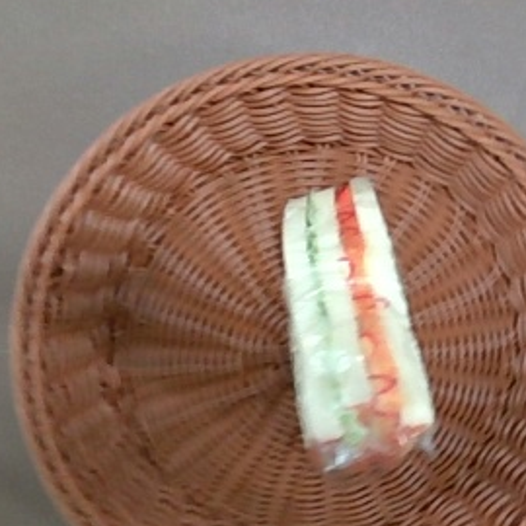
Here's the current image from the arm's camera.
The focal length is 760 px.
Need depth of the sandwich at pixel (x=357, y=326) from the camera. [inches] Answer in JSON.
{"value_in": 12.5}
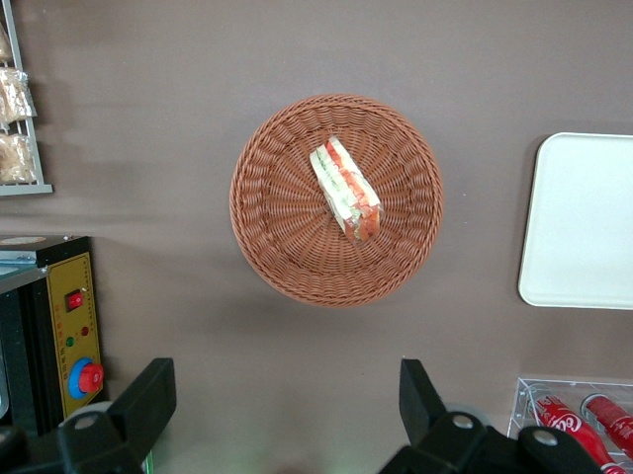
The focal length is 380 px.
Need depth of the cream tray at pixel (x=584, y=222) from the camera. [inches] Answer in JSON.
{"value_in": 22.9}
